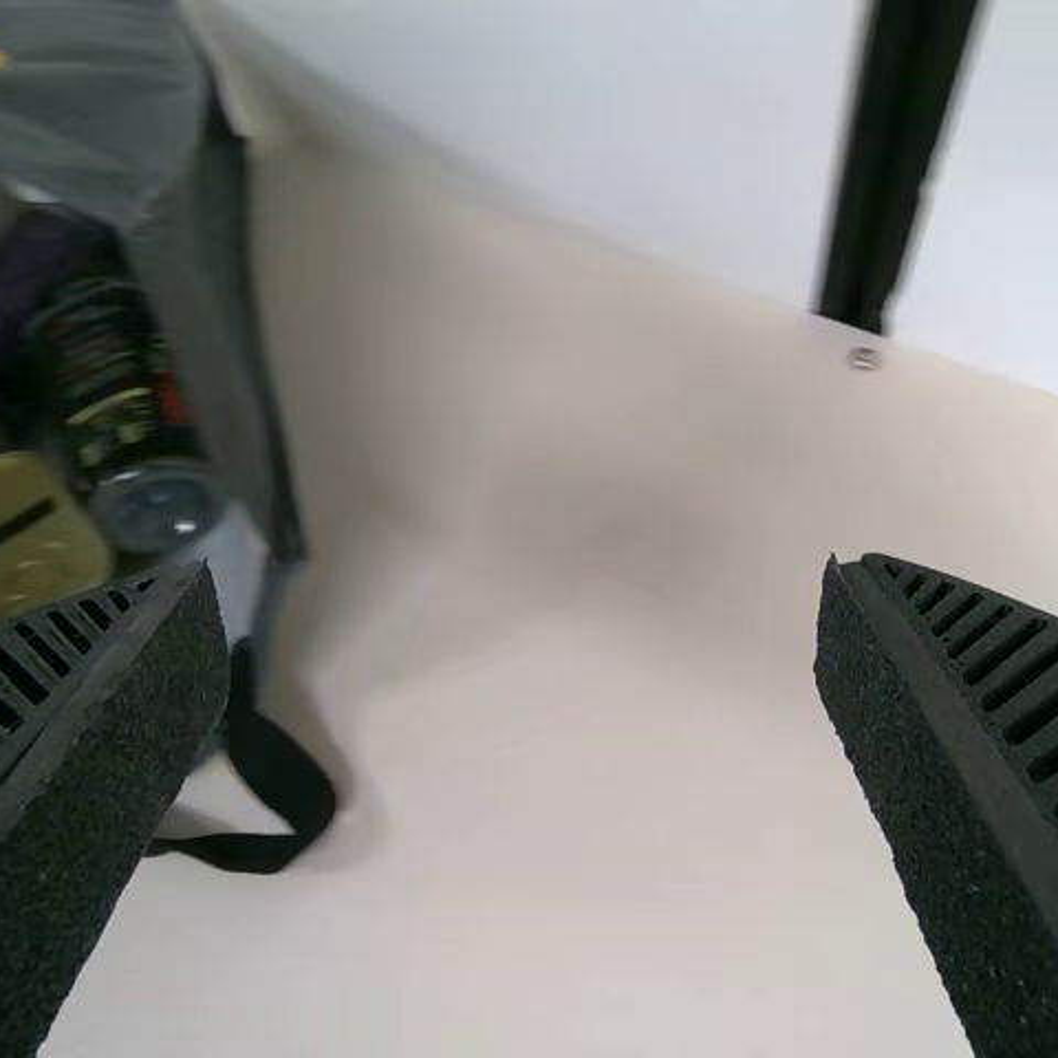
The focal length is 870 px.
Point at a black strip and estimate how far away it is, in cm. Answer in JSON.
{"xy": [918, 38], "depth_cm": 32.1}
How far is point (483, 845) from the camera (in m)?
0.335
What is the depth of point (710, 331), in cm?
45.6
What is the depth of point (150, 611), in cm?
9.9
